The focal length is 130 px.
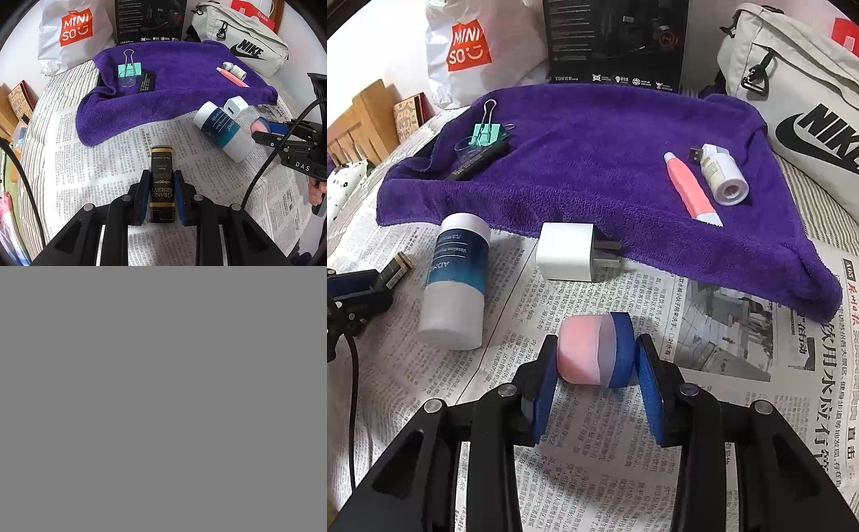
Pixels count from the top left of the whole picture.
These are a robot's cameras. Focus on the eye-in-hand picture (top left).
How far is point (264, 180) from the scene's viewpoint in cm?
11.9

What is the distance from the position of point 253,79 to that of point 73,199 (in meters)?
0.40

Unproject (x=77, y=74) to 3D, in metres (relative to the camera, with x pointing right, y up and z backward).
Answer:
(-0.206, 0.164, -0.222)

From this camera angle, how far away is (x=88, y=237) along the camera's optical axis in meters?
0.04

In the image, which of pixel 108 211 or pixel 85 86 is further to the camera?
pixel 85 86

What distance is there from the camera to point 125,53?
223mm

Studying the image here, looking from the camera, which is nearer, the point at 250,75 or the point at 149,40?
the point at 250,75

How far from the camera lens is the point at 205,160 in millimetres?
136

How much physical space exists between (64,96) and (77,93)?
0.04 meters

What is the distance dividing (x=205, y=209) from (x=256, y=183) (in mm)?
106

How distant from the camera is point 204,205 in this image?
7.0 cm

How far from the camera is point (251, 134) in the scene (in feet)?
0.52

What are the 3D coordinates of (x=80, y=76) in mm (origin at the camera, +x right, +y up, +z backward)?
(-189, 152, -217)

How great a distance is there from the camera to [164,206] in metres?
0.10

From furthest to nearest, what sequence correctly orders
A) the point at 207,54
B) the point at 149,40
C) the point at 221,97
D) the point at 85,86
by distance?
the point at 149,40
the point at 207,54
the point at 85,86
the point at 221,97

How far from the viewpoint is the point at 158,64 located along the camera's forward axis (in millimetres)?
223

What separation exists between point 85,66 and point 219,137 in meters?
0.35
